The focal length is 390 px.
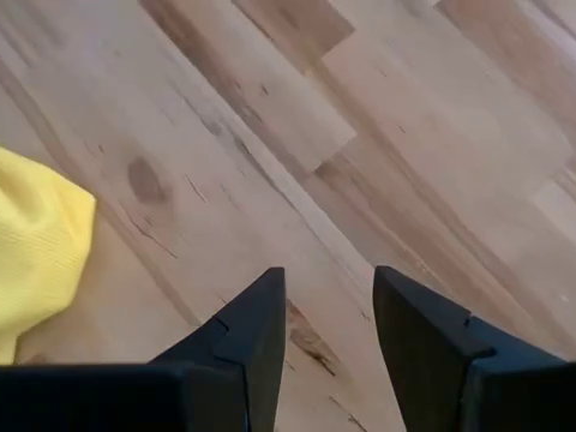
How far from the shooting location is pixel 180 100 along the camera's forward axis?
0.232 metres

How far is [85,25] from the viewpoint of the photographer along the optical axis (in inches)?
9.68

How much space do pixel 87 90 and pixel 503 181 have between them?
248 millimetres

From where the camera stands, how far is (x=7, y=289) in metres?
0.175

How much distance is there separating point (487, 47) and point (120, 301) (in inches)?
9.98

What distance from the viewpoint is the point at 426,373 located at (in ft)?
0.235

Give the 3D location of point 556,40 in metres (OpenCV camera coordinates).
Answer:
(0.156, -0.102, 0.222)

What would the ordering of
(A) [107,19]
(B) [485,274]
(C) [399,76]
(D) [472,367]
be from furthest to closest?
1. (A) [107,19]
2. (C) [399,76]
3. (B) [485,274]
4. (D) [472,367]

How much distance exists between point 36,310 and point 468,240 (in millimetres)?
218

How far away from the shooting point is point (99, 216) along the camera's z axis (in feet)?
0.729

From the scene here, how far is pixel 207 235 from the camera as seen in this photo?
21.6 centimetres

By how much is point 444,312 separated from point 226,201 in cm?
15.9

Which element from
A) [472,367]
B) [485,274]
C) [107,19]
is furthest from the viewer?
[107,19]

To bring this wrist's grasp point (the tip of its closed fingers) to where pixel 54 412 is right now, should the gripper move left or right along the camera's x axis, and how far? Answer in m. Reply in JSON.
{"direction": "left", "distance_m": 0.035}

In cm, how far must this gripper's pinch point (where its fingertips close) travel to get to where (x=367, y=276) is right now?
10.2

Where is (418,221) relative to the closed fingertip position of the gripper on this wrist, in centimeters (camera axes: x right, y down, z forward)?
(5.7, -1.6, 10.0)

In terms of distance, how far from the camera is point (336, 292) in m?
0.205

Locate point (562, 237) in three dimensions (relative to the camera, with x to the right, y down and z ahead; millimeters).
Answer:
(146, 11, 202)

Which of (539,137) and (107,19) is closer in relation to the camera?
(539,137)

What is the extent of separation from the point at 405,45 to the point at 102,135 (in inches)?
7.33

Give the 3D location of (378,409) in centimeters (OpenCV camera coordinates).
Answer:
(4.6, 9.7, 19.3)

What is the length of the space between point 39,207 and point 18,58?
0.116 m

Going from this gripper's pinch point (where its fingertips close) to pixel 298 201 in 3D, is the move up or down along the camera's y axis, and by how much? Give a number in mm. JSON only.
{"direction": "up", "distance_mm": 27}

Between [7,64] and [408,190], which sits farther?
[7,64]

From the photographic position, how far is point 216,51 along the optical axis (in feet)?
0.775

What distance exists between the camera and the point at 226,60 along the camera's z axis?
0.234 m

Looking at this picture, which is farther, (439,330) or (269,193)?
(269,193)
